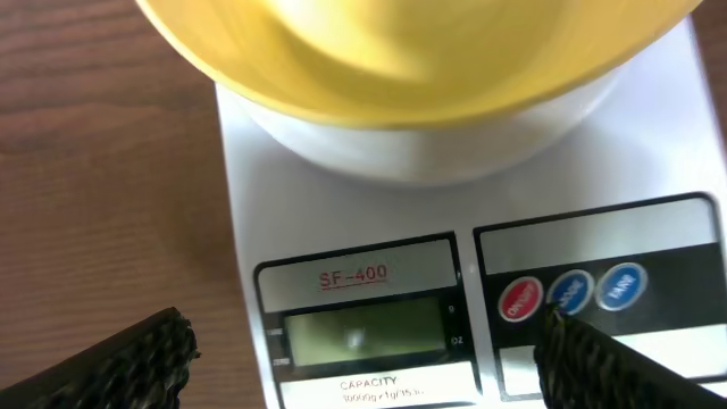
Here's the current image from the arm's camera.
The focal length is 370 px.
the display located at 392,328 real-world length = 5.0 cm
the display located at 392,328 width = 1.7 cm
